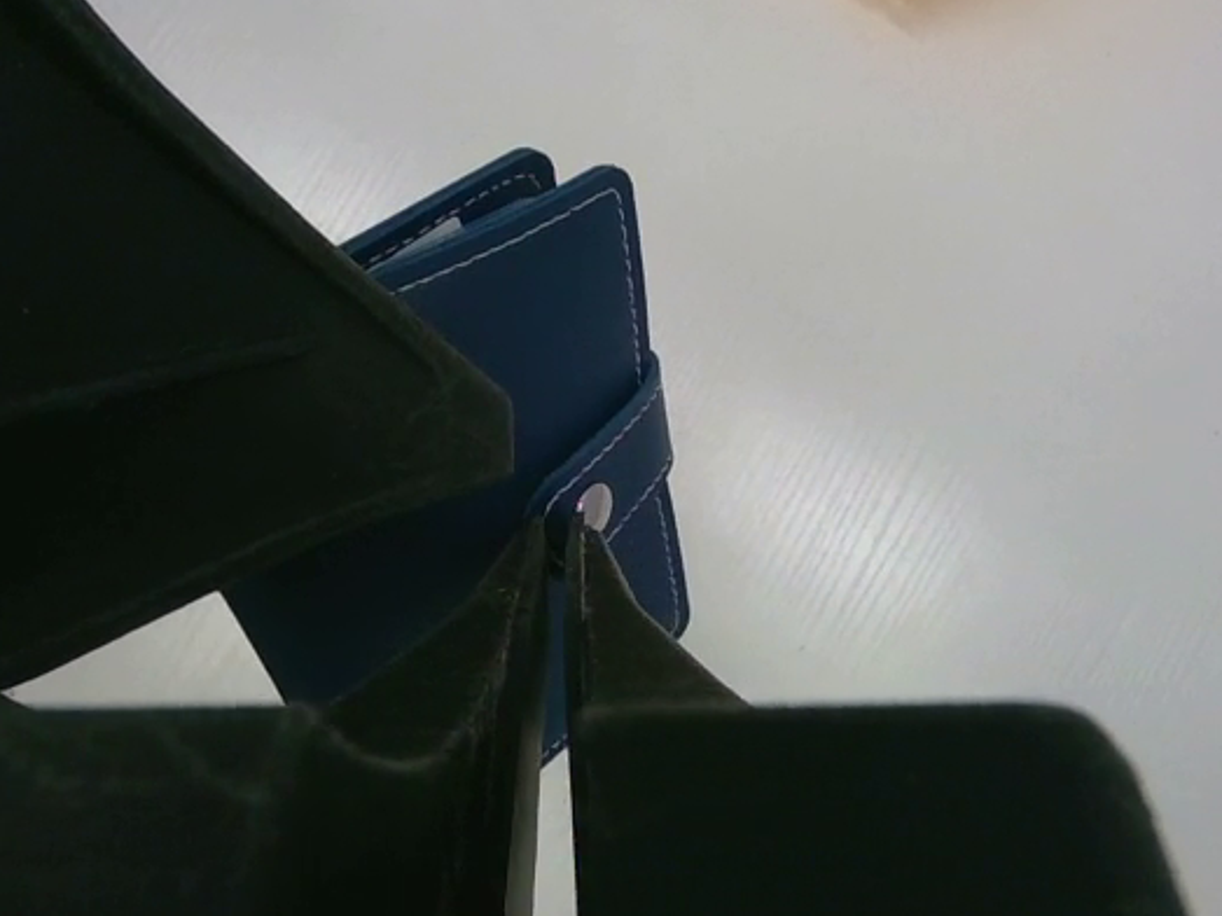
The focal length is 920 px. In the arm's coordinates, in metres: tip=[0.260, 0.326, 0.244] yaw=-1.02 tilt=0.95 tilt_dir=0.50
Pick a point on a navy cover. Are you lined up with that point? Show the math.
Navy cover: pixel (545, 335)
Where the gripper would land, going straight down: (542, 521)
Error right in the image ~ -0.002 m
Error up in the image ~ 0.033 m
Image right, in the arm's axes = (cos(yaw), sin(yaw)) = (cos(-1.02), sin(-1.02)) = (0.523, -0.852)
Image up, in the arm's axes = (-sin(yaw), cos(yaw)) = (0.852, 0.523)
Move = error right * image right + error up * image up = -0.002 * (0.523, -0.852) + 0.033 * (0.852, 0.523) = (0.027, 0.019) m
Goal = tip + move = (0.260, 0.326) + (0.027, 0.019) = (0.287, 0.345) m
Length of the move = sqrt(0.027**2 + 0.019**2) = 0.033 m
Lined up (within 0.02 m)? 0.033 >= 0.02, so no
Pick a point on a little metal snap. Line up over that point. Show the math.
Little metal snap: pixel (594, 498)
Where the gripper would land, going straight down: (542, 521)
Error right in the image ~ 0.006 m
Error up in the image ~ 0.008 m
Image right, in the arm's axes = (cos(yaw), sin(yaw)) = (cos(-1.02), sin(-1.02)) = (0.523, -0.852)
Image up, in the arm's axes = (-sin(yaw), cos(yaw)) = (0.852, 0.523)
Move = error right * image right + error up * image up = 0.006 * (0.523, -0.852) + 0.008 * (0.852, 0.523) = (0.010, -0.001) m
Goal = tip + move = (0.260, 0.326) + (0.010, -0.001) = (0.270, 0.325) m
Length of the move = sqrt(0.010**2 + (-0.001)**2) = 0.010 m
Already lined up (within 0.02 m)? 0.010 < 0.02, so yes
